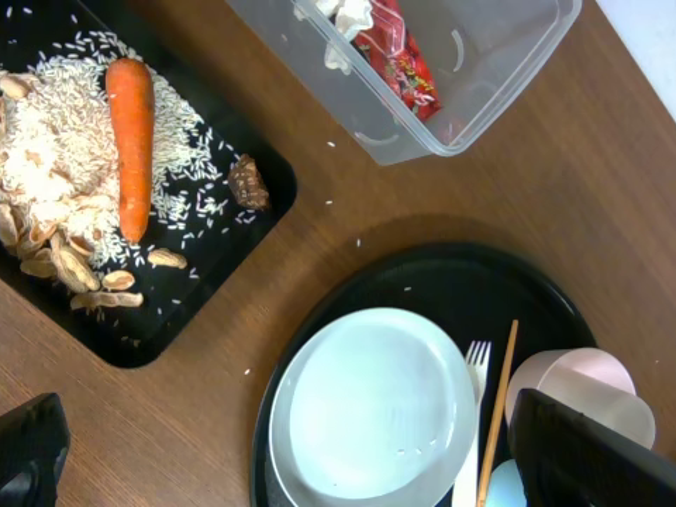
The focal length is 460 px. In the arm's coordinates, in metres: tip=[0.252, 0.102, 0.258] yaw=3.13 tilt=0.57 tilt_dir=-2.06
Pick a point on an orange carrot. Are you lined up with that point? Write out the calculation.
Orange carrot: at (130, 86)
Where the gripper would land: (193, 312)
Offset right in the picture ≈ -0.049 m
Offset up in the picture ≈ 0.156 m
Picture right, in the arm's axes = (cos(yaw), sin(yaw)) = (cos(3.13), sin(3.13)) = (-1.000, 0.012)
Picture up, in the arm's axes = (-sin(yaw), cos(yaw)) = (-0.012, -1.000)
Move = offset right × picture right + offset up × picture up = -0.049 × (-1.000, 0.012) + 0.156 × (-0.012, -1.000) = (0.047, -0.157) m
Goal = tip + move = (0.252, 0.102) + (0.047, -0.157) = (0.299, -0.055) m
Distance to move = √(0.047² + (-0.157)²) = 0.164 m
Lined up (within 0.02 m)? 0.164 ≥ 0.02, so no
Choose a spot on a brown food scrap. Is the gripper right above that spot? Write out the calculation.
Brown food scrap: at (245, 182)
Where the gripper would land: (193, 312)
Offset right in the picture ≈ 0.034 m
Offset up in the picture ≈ 0.097 m
Picture right, in the arm's axes = (cos(yaw), sin(yaw)) = (cos(3.13), sin(3.13)) = (-1.000, 0.012)
Picture up, in the arm's axes = (-sin(yaw), cos(yaw)) = (-0.012, -1.000)
Move = offset right × picture right + offset up × picture up = 0.034 × (-1.000, 0.012) + 0.097 × (-0.012, -1.000) = (-0.035, -0.097) m
Goal = tip + move = (0.252, 0.102) + (-0.035, -0.097) = (0.217, 0.005) m
Distance to move = √((-0.035)² + (-0.097)²) = 0.103 m
Lined up (within 0.02 m)? 0.103 ≥ 0.02, so no
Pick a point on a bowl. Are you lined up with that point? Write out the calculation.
Bowl: at (373, 406)
Where the gripper would land: (193, 312)
Offset right in the picture ≈ 0.153 m
Offset up in the picture ≈ -0.083 m
Picture right, in the arm's axes = (cos(yaw), sin(yaw)) = (cos(3.13), sin(3.13)) = (-1.000, 0.012)
Picture up, in the arm's axes = (-sin(yaw), cos(yaw)) = (-0.012, -1.000)
Move = offset right × picture right + offset up × picture up = 0.153 × (-1.000, 0.012) + (-0.083) × (-0.012, -1.000) = (-0.152, 0.085) m
Goal = tip + move = (0.252, 0.102) + (-0.152, 0.085) = (0.100, 0.187) m
Distance to move = √((-0.152)² + 0.085²) = 0.174 m
Lined up (within 0.02 m)? 0.174 ≥ 0.02, so no
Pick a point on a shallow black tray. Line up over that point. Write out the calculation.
Shallow black tray: at (462, 283)
Where the gripper would land: (193, 312)
Offset right in the picture ≈ 0.242 m
Offset up in the picture ≈ 0.023 m
Picture right, in the arm's axes = (cos(yaw), sin(yaw)) = (cos(3.13), sin(3.13)) = (-1.000, 0.012)
Picture up, in the arm's axes = (-sin(yaw), cos(yaw)) = (-0.012, -1.000)
Move = offset right × picture right + offset up × picture up = 0.242 × (-1.000, 0.012) + 0.023 × (-0.012, -1.000) = (-0.242, -0.020) m
Goal = tip + move = (0.252, 0.102) + (-0.242, -0.020) = (0.010, 0.082) m
Distance to move = √((-0.242)² + (-0.020)²) = 0.243 m
Lined up before moving (within 0.02 m)? 0.243 ≥ 0.02, so no
